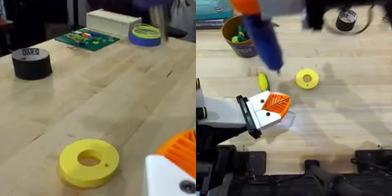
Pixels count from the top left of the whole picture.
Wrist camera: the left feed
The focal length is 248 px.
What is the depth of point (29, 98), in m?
0.516
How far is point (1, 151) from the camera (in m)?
0.384
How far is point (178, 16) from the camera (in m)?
1.541
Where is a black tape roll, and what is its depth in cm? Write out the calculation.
Position in the image: (32, 62)
Endpoints: (13, 66), (50, 60)
Size in the image = √((50 - 13)² + (66 - 60)²) = 37 px
True size ≈ 8.2 cm
Depth = focal length · true size / size in the image = 248 · 8.2 / 37 = 55.0 cm
